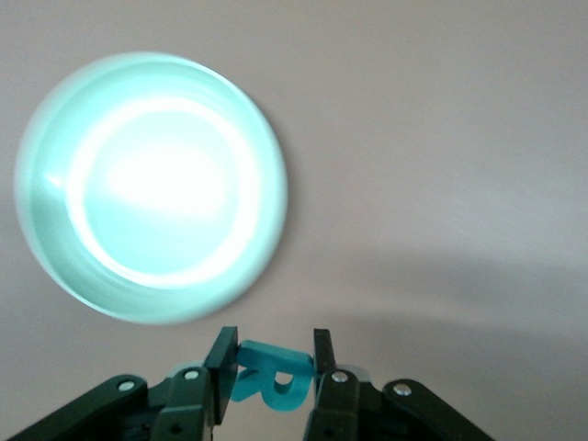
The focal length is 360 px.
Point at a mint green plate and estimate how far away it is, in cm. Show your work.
Pixel: (152, 174)
Edge pixels: (151, 53), (151, 322)
Size in the image = 322 - 53 = 269 px
Physical size ≈ 20.1 cm
Distance = focal length · physical size / size in the image = 360 · 20.1 / 269 = 26.9 cm
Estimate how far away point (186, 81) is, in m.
0.27
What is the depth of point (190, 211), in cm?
28.4
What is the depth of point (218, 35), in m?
0.29
